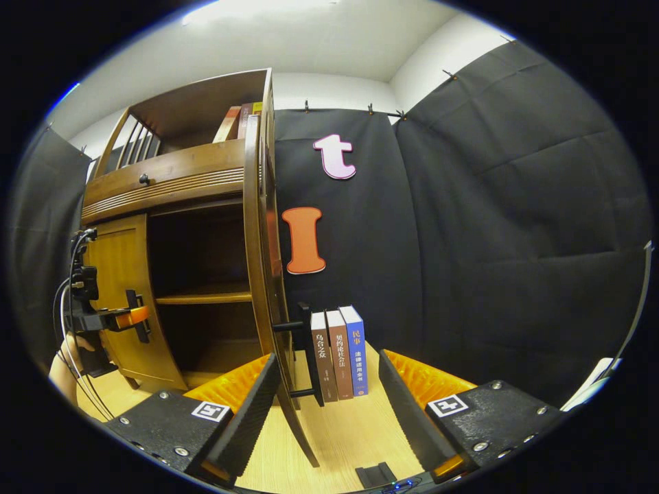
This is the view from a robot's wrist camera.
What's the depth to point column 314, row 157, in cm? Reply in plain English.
In camera coordinates, point column 314, row 157 has a depth of 104.9 centimeters.
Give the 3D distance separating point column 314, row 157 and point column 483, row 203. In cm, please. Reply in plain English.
Measured in 3D, the distance from point column 314, row 157 to point column 483, row 203 is 84.1 centimeters.
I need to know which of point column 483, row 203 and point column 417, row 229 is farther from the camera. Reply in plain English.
Of point column 483, row 203 and point column 417, row 229, the one sitting further away is point column 417, row 229.
